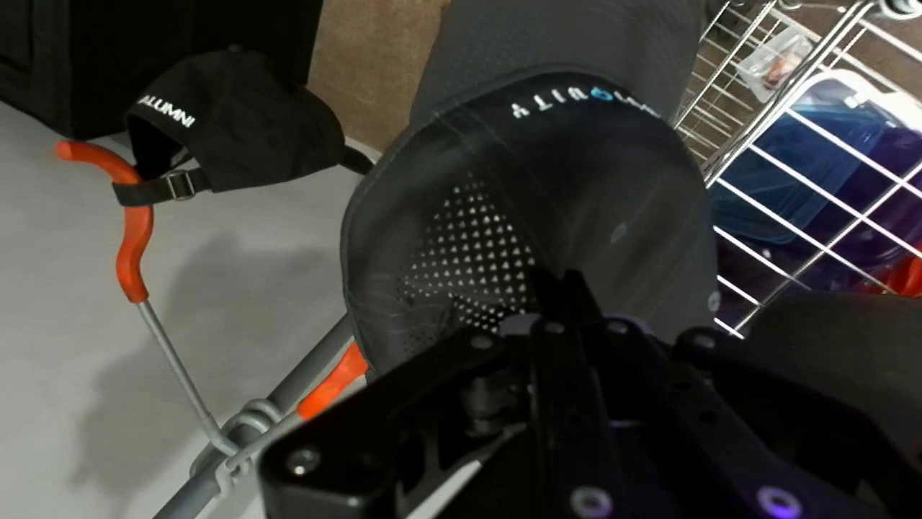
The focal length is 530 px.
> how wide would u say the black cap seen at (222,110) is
10.9cm
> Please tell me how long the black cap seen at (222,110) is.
15.9cm
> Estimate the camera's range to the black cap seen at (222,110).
40.8cm
